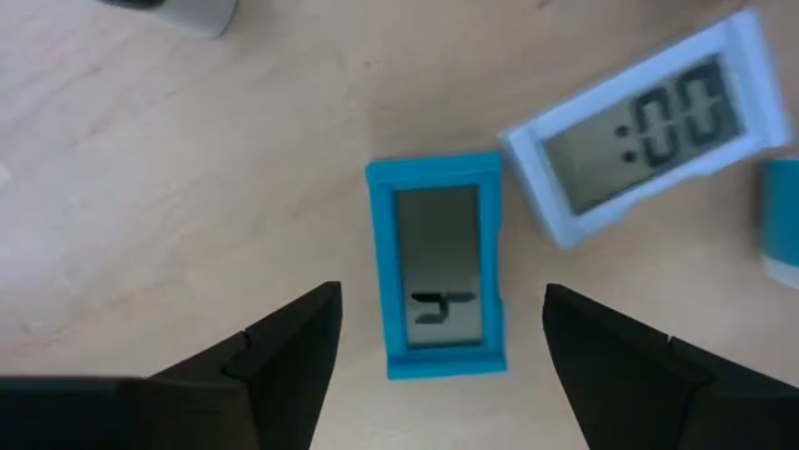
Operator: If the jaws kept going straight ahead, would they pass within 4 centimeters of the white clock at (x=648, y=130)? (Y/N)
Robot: N
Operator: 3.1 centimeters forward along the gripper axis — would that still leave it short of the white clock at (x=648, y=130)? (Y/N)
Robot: N
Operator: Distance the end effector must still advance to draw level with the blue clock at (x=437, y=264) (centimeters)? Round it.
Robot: It's 1 centimeter.
